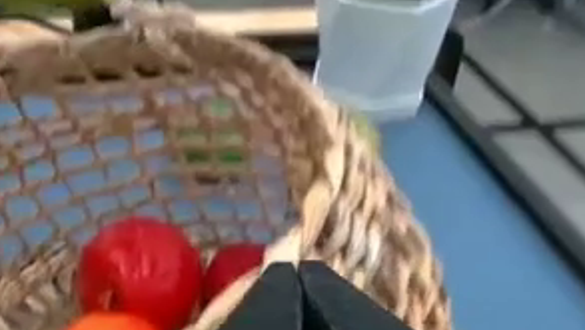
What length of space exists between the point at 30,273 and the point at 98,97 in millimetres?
147

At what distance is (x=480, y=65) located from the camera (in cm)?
275.9

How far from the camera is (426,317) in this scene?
269mm

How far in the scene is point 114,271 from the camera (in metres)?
0.379

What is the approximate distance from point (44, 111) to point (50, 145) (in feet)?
0.072

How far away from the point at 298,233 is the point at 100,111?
9.30 inches

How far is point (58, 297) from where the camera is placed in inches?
17.15

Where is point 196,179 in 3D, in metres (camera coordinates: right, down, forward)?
(-0.067, 0.010, 0.442)

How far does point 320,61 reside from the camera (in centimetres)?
70.5

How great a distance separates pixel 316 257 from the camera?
192 millimetres

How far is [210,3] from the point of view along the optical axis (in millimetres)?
3037

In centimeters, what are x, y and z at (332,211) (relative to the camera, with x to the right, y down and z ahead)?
(1.2, 1.4, 20.3)

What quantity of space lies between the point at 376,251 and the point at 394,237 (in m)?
0.028

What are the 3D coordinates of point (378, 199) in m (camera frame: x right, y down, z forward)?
(0.029, 0.012, 0.230)

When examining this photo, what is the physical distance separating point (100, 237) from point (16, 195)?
0.067 metres

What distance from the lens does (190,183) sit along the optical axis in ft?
1.458

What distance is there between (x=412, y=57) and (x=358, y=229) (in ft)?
1.560

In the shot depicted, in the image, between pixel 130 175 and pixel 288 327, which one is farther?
pixel 130 175

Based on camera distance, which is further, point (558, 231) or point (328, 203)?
point (558, 231)

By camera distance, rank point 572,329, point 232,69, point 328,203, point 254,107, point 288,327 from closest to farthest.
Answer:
point 288,327
point 328,203
point 232,69
point 254,107
point 572,329

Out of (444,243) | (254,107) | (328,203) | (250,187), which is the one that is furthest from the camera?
(444,243)

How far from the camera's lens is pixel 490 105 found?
248.2 centimetres

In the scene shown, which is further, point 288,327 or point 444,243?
point 444,243
